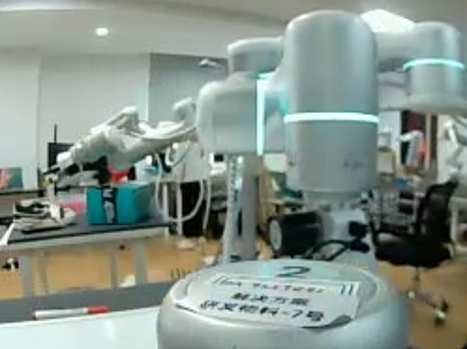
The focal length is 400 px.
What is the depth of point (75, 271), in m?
3.130
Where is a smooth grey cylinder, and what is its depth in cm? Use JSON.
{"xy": [331, 68], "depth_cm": 36.3}
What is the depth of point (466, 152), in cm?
371.5
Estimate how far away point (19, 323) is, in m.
0.544
